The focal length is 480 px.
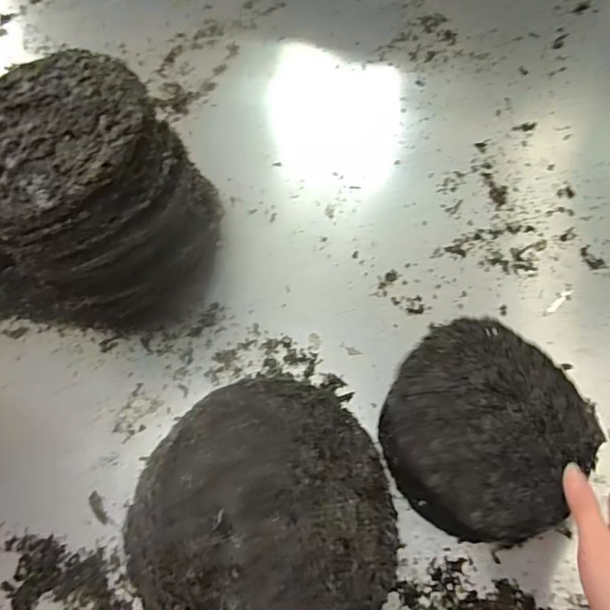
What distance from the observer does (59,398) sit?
1.831 ft

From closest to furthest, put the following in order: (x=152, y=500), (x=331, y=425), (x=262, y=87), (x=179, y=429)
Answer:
1. (x=152, y=500)
2. (x=179, y=429)
3. (x=331, y=425)
4. (x=262, y=87)

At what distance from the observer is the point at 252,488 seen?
360 millimetres

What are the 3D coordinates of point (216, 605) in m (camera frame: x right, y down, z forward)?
(-0.056, 0.189, 0.311)

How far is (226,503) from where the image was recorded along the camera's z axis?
34.6cm

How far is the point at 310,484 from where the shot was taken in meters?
0.38

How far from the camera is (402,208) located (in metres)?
0.65

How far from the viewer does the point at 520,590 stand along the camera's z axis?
0.44 metres

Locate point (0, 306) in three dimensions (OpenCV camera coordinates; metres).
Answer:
(-0.372, 0.002, 0.607)

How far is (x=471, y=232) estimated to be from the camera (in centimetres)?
62.3

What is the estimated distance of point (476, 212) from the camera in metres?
0.64

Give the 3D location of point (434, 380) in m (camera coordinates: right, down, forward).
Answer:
(0.124, 0.071, 0.458)

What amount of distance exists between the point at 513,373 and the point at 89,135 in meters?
0.46

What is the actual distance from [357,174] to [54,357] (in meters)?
0.45

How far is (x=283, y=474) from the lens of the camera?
1.236 ft

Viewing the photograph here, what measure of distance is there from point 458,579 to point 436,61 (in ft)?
2.37

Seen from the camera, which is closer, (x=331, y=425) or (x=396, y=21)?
(x=331, y=425)

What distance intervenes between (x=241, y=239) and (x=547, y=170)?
1.419 feet

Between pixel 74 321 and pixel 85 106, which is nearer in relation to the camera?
pixel 85 106

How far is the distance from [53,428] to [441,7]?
874mm

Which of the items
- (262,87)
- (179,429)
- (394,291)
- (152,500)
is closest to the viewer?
(152,500)

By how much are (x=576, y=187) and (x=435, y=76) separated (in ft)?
0.92

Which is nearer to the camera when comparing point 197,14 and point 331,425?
point 331,425
